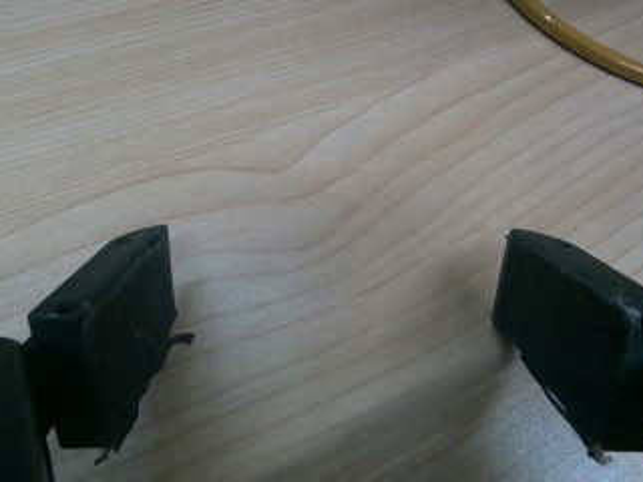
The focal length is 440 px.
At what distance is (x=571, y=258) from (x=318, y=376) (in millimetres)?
57

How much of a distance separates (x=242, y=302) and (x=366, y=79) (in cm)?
8.5

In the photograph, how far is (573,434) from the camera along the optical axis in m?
0.098

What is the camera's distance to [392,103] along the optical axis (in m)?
0.140

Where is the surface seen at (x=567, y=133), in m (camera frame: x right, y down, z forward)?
(0.075, -0.033, 0.137)

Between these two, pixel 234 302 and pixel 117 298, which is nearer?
pixel 117 298

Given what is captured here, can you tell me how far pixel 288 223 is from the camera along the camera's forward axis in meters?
0.118

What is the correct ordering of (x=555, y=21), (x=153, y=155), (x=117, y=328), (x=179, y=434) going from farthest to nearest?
(x=555, y=21) > (x=153, y=155) > (x=179, y=434) > (x=117, y=328)

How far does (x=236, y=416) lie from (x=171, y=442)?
0.015 m

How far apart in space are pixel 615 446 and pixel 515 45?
0.132 meters

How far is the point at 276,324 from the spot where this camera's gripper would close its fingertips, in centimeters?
2.0

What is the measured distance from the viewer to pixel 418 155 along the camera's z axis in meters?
0.131

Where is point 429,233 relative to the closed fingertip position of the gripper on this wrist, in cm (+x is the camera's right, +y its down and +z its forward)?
(2.6, -0.9, 0.5)

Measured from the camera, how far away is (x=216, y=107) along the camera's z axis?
0.136m

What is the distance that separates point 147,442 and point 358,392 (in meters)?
0.048

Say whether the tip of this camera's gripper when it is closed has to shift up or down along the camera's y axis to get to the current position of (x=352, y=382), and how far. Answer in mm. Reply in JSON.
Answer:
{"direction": "down", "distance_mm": 25}

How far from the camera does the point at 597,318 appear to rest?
0.069 metres

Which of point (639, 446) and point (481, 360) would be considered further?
point (481, 360)

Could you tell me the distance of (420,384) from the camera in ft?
0.332

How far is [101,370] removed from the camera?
6.1 centimetres

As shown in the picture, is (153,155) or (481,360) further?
(153,155)

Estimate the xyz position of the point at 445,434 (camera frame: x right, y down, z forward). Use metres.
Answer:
(0.027, 0.042, 0.097)

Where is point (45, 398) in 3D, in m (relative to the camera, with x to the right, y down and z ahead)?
(-0.040, 0.023, 0.061)

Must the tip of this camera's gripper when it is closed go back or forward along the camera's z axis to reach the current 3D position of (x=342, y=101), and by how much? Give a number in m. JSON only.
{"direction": "forward", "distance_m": 0.025}

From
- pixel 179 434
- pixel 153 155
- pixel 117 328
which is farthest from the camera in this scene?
pixel 153 155

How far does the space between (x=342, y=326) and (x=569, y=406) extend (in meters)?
0.049

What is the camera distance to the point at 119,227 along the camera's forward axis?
11.5cm
